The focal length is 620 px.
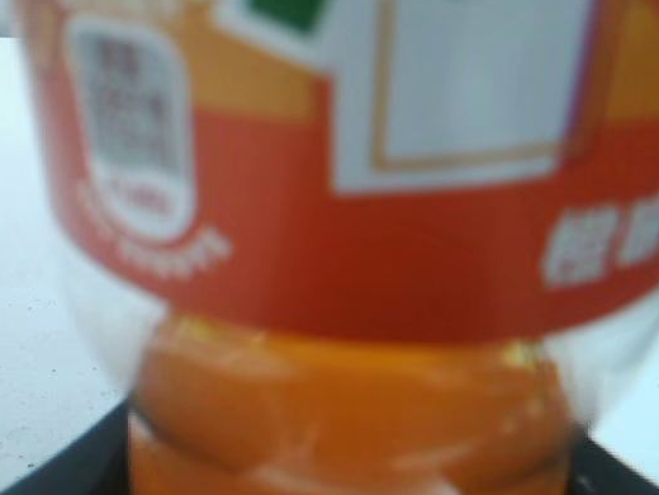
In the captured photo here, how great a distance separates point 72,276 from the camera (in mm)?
214

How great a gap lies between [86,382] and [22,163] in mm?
153

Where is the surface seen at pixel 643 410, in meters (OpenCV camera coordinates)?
(0.088, 0.046, 0.179)

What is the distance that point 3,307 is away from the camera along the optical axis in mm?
198

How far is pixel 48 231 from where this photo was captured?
0.777ft

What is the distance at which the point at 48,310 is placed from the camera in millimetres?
198

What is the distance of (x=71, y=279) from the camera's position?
0.697 feet

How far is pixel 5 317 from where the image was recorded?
0.638 ft

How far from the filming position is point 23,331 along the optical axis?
18.9 centimetres

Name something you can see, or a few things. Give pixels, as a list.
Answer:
- bottle (359, 381)

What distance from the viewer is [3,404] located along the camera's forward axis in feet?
0.541

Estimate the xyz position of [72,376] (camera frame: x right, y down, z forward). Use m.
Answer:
(-0.072, 0.036, 0.175)
